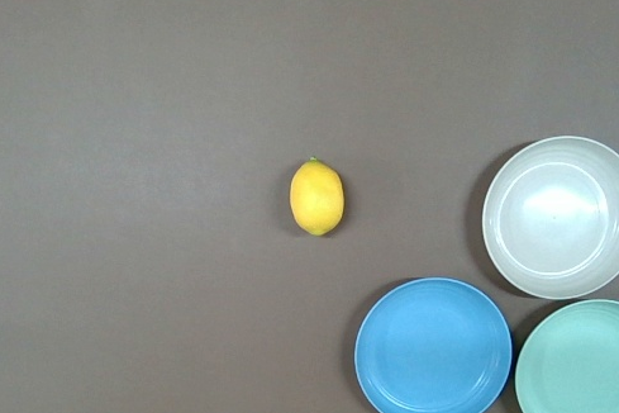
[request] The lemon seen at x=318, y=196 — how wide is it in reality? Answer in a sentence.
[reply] The true width of the lemon seen at x=318, y=196 is 6.4 centimetres.
